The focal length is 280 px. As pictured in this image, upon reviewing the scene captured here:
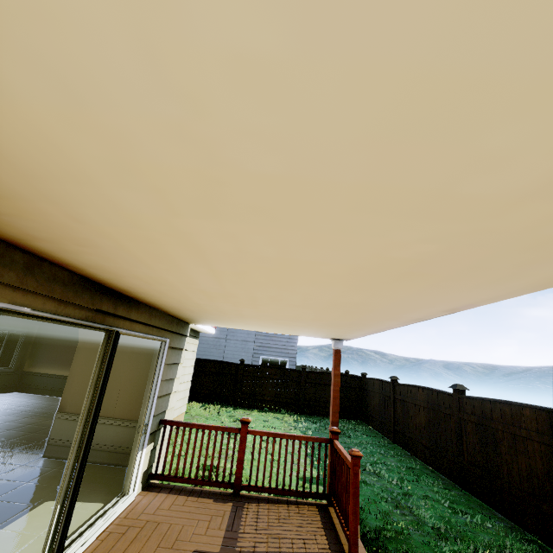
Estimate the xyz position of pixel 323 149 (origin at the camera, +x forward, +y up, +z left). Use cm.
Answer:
(70, 32, -12)

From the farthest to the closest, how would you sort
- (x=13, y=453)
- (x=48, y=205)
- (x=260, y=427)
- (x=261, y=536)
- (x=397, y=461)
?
(x=260, y=427) > (x=397, y=461) > (x=13, y=453) > (x=261, y=536) > (x=48, y=205)

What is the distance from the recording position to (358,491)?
319 centimetres

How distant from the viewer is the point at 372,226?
104cm

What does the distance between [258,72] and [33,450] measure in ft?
23.2

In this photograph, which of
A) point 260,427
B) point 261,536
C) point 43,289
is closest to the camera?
point 43,289

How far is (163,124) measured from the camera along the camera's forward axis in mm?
673

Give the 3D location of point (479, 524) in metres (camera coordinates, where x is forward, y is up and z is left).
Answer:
(4.82, -4.32, -3.55)

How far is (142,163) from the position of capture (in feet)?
2.71

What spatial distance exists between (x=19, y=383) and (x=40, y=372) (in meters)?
0.71

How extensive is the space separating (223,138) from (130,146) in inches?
10.9

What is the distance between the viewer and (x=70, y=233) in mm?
1439

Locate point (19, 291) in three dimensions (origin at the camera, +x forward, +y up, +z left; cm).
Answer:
(180, -10, 168)

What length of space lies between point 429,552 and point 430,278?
15.5ft

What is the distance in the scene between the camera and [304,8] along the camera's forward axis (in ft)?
1.39

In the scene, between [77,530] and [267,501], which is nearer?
[77,530]

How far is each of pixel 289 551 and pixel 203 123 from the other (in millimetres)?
4136

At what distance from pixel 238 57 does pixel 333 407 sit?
5.28 meters

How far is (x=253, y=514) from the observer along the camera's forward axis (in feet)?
12.0

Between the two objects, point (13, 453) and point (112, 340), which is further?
point (13, 453)

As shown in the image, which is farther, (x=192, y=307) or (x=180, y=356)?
(x=180, y=356)

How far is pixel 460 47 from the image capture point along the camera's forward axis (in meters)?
0.45

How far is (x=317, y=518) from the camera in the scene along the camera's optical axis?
3738 mm
